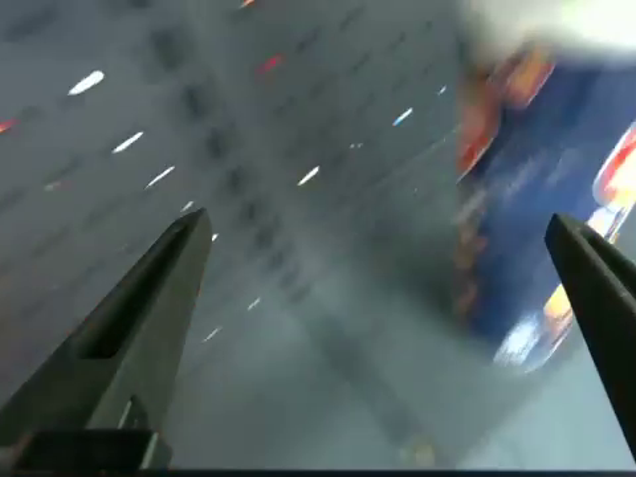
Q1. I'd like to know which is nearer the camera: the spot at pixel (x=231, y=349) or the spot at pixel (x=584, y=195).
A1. spot at pixel (x=584, y=195)

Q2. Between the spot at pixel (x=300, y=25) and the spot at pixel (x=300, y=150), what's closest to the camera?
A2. spot at pixel (x=300, y=25)

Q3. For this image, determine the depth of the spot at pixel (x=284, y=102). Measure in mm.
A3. 232

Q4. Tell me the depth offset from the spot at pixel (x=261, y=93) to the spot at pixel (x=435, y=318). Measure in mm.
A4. 55

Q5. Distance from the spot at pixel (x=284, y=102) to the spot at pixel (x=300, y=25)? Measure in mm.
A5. 38

